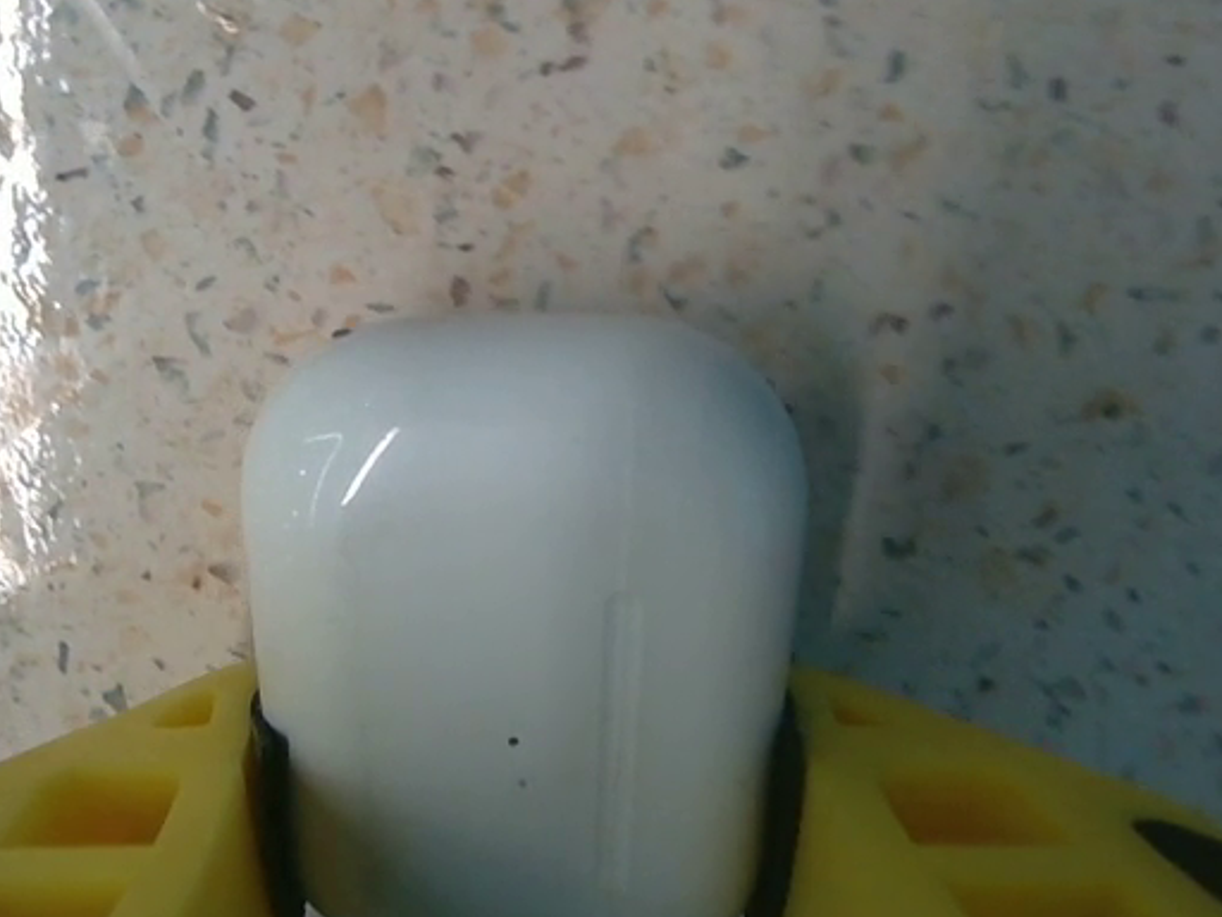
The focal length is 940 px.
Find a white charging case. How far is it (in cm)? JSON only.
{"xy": [526, 526], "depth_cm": 6.5}
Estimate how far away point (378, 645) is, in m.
0.07
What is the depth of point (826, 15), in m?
0.09
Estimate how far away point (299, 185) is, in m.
0.09
